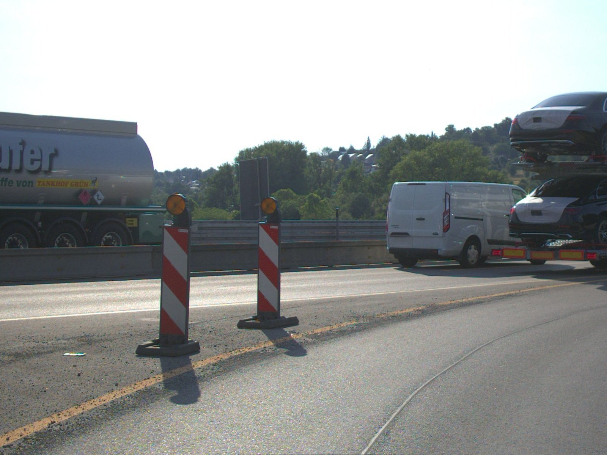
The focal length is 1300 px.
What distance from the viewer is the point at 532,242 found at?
27677 millimetres

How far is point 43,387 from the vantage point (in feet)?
33.3

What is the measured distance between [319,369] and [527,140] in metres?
16.2

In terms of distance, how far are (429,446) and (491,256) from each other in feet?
72.4

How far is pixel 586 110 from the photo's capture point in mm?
26331

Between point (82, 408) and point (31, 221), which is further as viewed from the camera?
point (31, 221)

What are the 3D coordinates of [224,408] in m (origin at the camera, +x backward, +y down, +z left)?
(-9.34, 1.29, 0.57)

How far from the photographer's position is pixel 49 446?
25.8ft

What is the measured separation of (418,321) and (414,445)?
8.06 m

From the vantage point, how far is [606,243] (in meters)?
26.4

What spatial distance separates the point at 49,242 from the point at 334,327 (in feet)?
48.8

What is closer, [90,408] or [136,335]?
[90,408]

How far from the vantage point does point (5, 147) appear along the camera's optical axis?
28.2 metres

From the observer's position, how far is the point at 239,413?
9169 mm

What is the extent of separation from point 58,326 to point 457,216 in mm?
15065

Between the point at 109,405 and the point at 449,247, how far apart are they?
19.8m

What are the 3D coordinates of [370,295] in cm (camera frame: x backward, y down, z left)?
(-2033, 106, -105)

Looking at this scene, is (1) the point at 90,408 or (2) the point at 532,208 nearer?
(1) the point at 90,408

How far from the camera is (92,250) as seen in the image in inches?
966

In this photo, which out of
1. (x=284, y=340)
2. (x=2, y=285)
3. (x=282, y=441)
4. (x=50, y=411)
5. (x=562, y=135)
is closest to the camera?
(x=282, y=441)

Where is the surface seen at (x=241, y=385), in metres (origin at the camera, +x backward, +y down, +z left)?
(-10.42, 1.26, 0.50)

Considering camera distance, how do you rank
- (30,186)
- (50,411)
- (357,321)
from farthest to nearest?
(30,186) > (357,321) > (50,411)

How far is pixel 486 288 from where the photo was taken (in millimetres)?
22557
